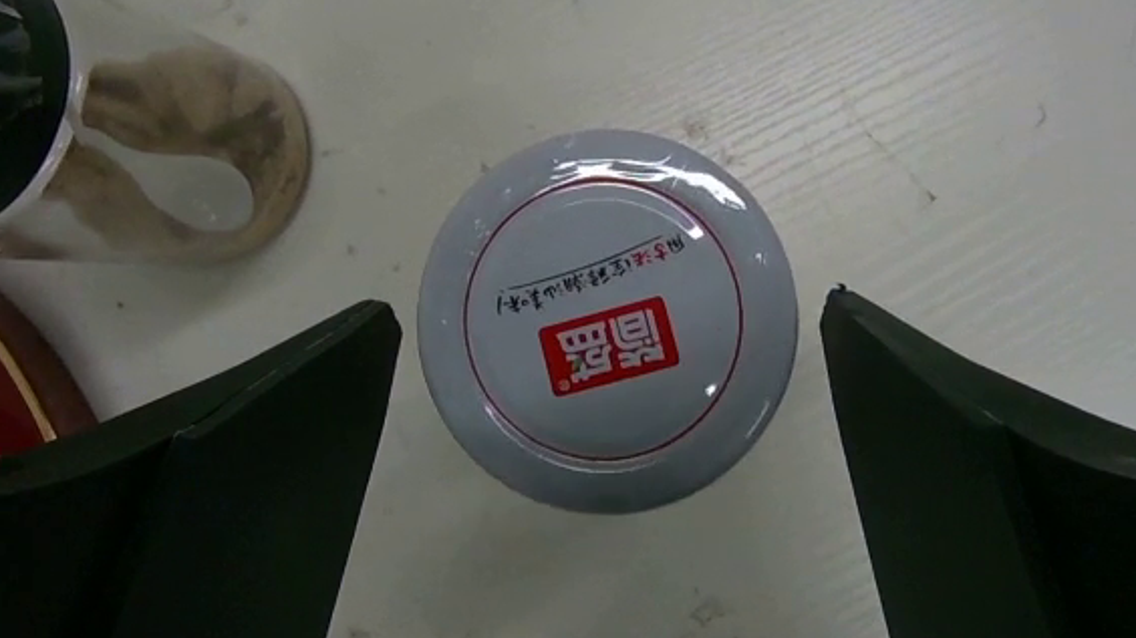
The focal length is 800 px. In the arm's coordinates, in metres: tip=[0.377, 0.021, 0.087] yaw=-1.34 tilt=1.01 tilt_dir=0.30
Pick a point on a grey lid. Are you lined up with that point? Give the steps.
Grey lid: pixel (609, 377)
Spot straight below the gripper: (607, 315)
Offset right in the image ~ 0.004 m
Offset up in the image ~ -0.010 m
Image right, in the arm's axes = (cos(yaw), sin(yaw)) = (cos(-1.34), sin(-1.34)) = (0.229, -0.973)
Image up, in the arm's axes = (-sin(yaw), cos(yaw)) = (0.973, 0.229)
Move = offset right * image right + offset up * image up = 0.004 * (0.229, -0.973) + (-0.010) * (0.973, 0.229) = (-0.009, -0.006) m
New position = tip + move = (0.377, 0.021) + (-0.009, -0.006) = (0.368, 0.015) m
Length of the move = sqrt((-0.009)**2 + (-0.006)**2) = 0.011 m
Lined up (within 0.02 m)? 0.011 < 0.02, so yes
